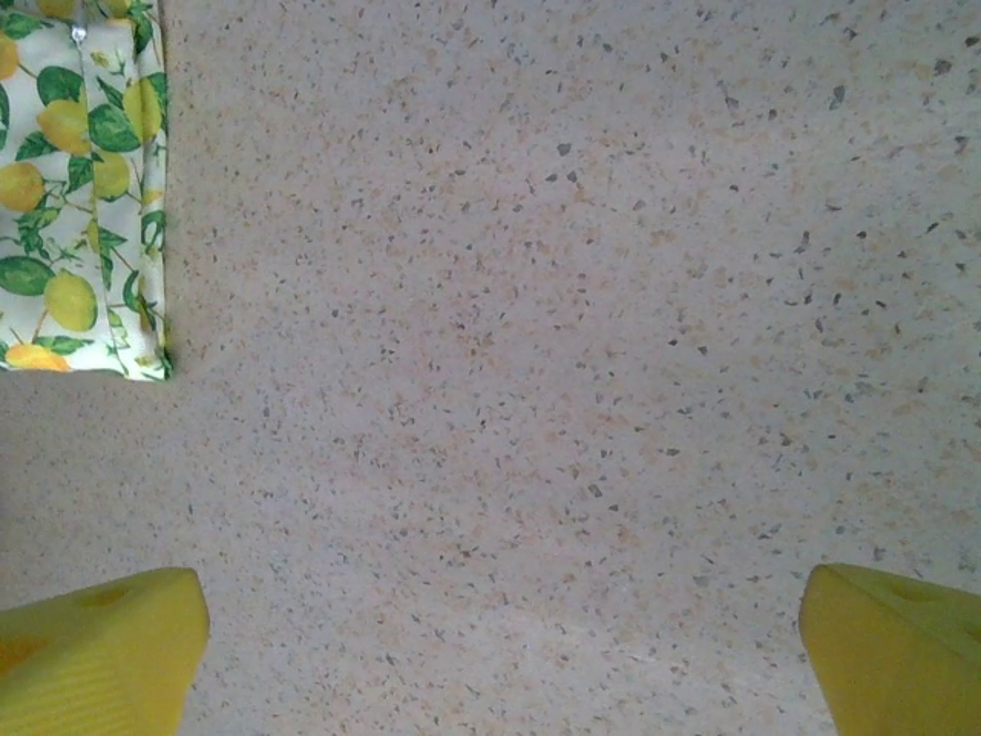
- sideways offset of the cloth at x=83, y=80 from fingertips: left: 18.1 cm
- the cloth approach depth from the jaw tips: 22.1 cm
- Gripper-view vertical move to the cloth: up
